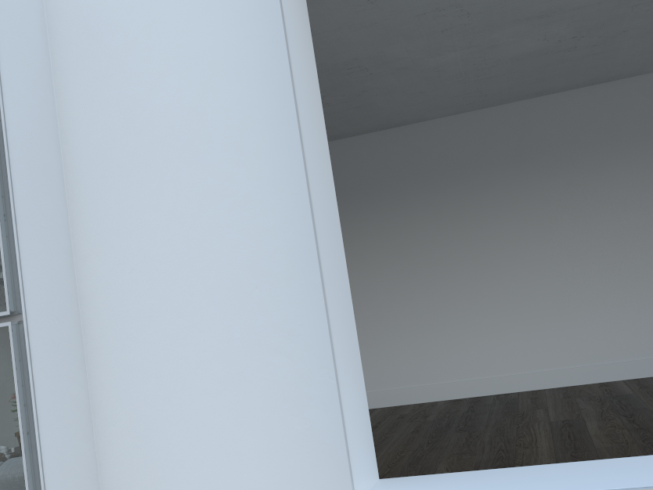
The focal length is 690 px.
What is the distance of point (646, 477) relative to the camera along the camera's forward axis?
2.07 m

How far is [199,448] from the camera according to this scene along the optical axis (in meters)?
2.75

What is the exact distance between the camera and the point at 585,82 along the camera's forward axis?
293 inches

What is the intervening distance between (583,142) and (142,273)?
6086 millimetres

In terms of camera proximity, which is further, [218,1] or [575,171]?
[575,171]

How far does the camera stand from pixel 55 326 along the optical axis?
109 inches

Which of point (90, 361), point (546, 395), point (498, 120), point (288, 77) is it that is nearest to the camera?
point (288, 77)

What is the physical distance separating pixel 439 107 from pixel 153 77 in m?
5.18

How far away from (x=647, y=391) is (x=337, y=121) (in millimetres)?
4145

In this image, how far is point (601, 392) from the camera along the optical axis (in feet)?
22.5

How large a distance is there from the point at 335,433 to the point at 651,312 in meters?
5.85

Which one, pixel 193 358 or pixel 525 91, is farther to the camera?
pixel 525 91

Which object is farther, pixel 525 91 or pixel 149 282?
pixel 525 91

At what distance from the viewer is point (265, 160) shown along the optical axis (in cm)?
273

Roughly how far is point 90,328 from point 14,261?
7332 mm

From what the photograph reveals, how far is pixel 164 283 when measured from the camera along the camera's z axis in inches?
111

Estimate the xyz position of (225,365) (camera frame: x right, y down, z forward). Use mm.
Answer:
(-393, 471, 2733)

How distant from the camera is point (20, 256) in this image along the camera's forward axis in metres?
2.64

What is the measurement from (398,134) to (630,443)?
4.53 m

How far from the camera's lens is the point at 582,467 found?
2.28 meters

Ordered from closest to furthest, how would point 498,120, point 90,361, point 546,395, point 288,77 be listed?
point 288,77
point 90,361
point 546,395
point 498,120

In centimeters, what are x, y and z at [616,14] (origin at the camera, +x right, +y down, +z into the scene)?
(235, -186, 555)

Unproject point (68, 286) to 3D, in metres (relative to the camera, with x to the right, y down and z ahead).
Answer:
(-1.06, 0.17, 2.88)
